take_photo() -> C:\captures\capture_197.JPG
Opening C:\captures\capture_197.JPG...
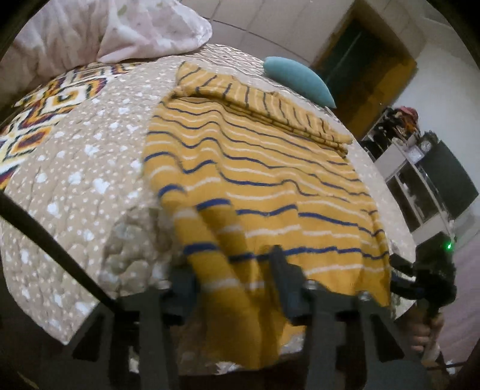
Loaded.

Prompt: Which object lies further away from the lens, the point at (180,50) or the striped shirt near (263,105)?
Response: the point at (180,50)

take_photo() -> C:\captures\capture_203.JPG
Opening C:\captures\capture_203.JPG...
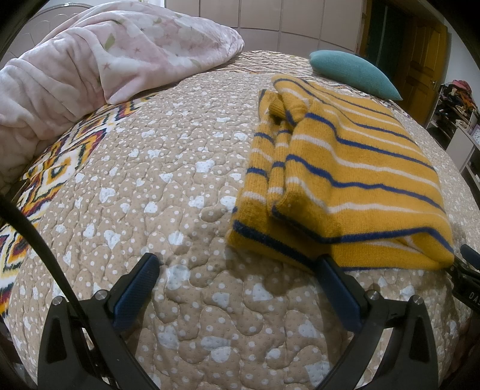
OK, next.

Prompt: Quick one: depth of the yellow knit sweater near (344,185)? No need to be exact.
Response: 4 inches

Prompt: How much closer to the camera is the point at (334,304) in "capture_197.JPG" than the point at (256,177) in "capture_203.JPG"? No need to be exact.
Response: 2 inches

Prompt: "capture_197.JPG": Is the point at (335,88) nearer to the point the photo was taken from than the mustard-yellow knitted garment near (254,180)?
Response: no

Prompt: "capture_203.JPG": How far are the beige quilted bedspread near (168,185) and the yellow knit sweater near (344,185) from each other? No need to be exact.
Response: 5 inches

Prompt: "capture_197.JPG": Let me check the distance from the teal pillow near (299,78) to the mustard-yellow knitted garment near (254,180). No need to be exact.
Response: 31 inches

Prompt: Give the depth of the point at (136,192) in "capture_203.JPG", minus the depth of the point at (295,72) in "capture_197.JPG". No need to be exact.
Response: -21 inches

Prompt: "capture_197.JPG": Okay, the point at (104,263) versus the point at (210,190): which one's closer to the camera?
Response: the point at (104,263)

